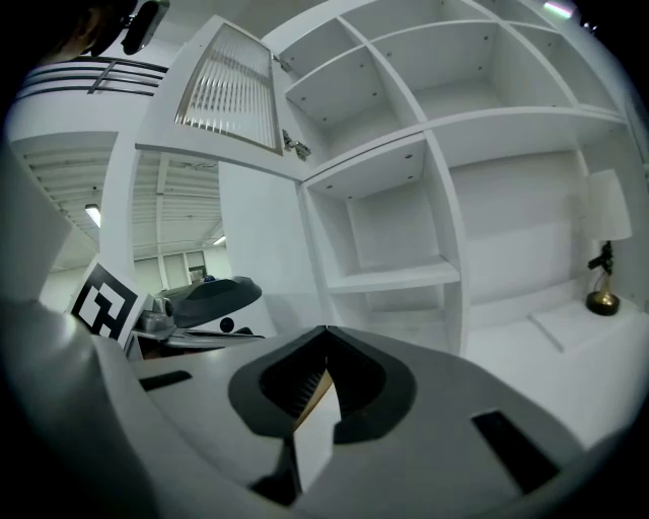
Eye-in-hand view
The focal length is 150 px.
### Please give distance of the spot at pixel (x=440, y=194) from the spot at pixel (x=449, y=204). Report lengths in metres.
The distance is about 0.053 metres.

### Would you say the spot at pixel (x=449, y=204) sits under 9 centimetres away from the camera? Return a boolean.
False

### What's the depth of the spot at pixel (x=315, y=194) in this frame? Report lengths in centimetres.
It's 35.7 centimetres away.

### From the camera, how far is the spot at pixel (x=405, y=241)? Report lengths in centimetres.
Approximately 46.5 centimetres.

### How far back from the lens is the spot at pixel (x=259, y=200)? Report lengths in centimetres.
Approximately 88.1 centimetres.

